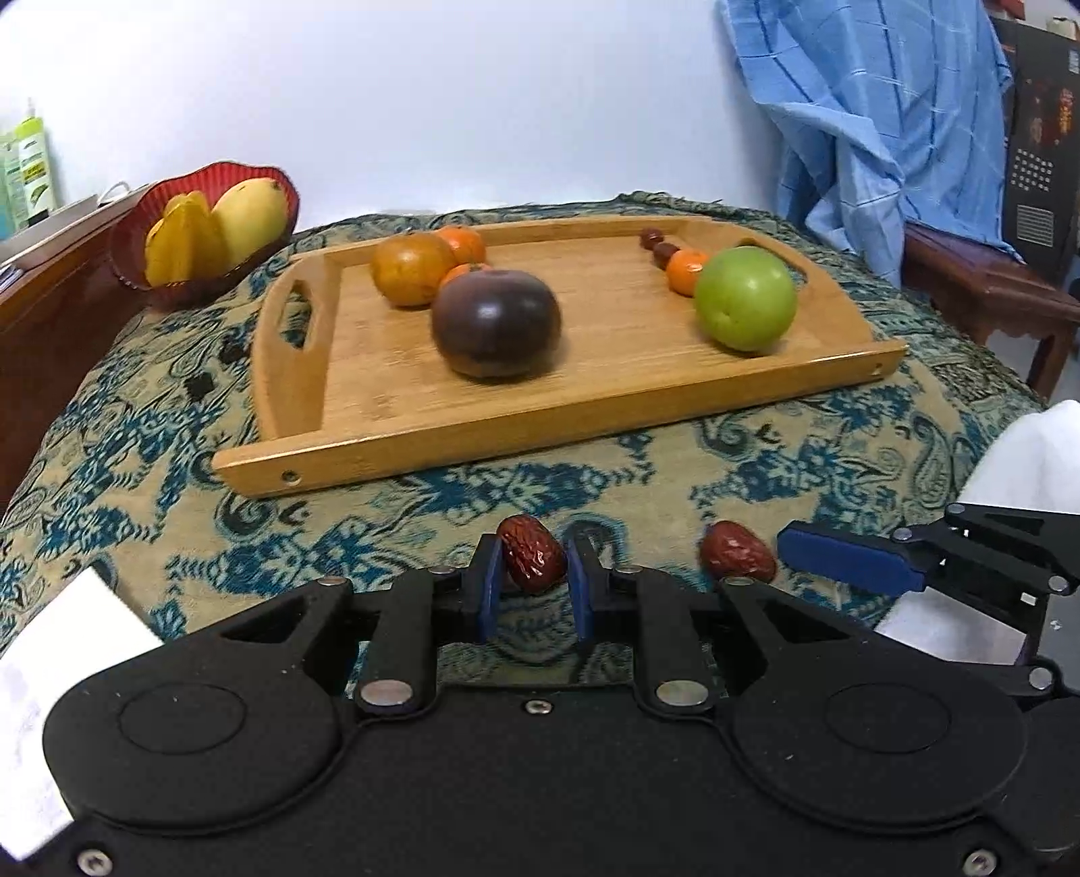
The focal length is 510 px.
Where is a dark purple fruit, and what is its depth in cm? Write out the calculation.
Location: (497, 324)
Endpoints: (430, 324), (561, 324)
Apparent size = 561 - 430 = 131 px
Actual size: about 6.2 cm
Distance = focal length * actual size / apparent size = 510 * 6.2 / 131 = 24.1 cm
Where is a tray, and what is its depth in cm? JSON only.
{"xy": [379, 446], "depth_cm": 19.1}
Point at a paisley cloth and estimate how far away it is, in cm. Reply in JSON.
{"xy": [136, 486], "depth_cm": 20.1}
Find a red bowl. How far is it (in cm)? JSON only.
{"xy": [136, 230], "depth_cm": 38.6}
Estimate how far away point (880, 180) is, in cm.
50.6
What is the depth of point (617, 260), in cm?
37.9
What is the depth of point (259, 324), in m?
0.233
